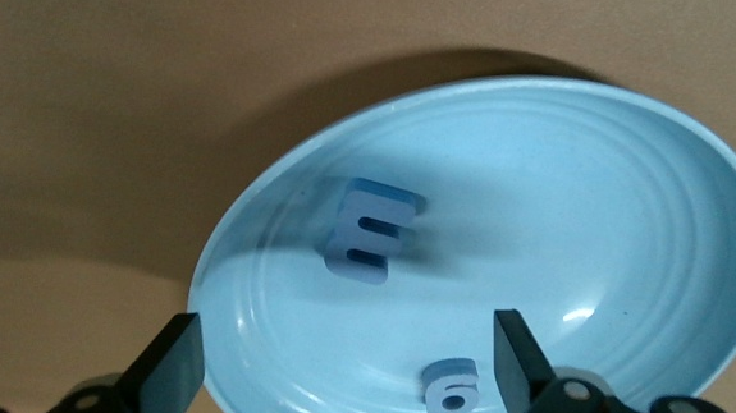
[INFO] end effector approach offset of the blue plate at pixel column 635, row 214: 1.5 cm
[INFO] end effector aim correction toward the blue plate at pixel column 635, row 214: Right 10.1 cm; up 3.1 cm
